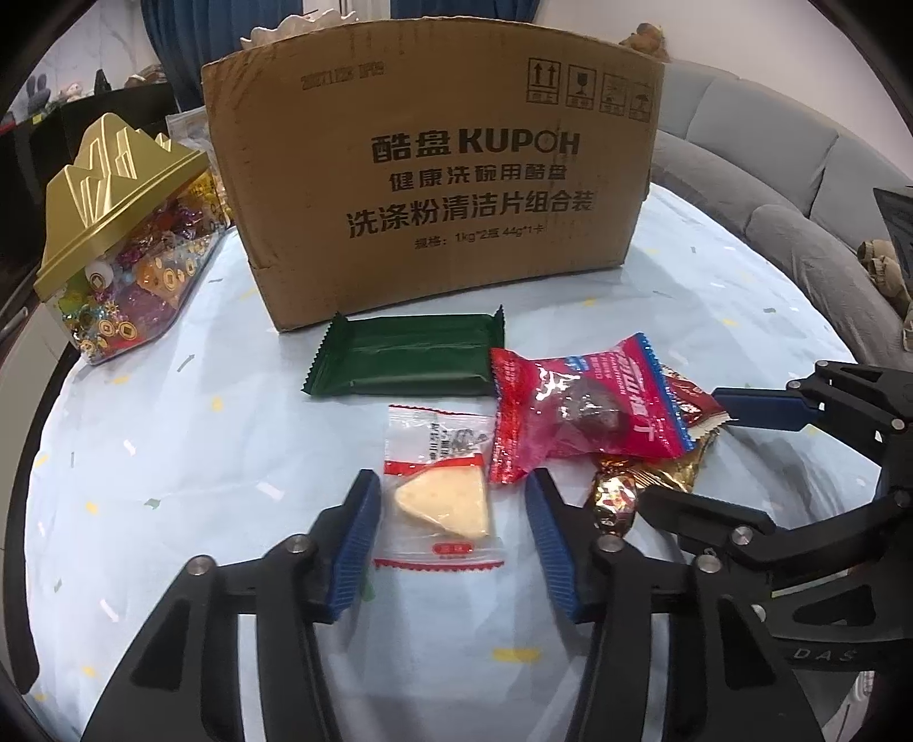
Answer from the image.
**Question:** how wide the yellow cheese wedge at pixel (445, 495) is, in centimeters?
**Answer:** 2.9 cm

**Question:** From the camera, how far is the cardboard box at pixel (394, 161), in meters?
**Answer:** 0.127 m

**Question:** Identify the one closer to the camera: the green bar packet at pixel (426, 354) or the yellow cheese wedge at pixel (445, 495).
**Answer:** the yellow cheese wedge

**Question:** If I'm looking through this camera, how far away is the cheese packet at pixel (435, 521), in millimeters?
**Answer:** 109 mm

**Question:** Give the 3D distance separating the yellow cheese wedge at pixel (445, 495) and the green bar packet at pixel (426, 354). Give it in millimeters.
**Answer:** 67 mm

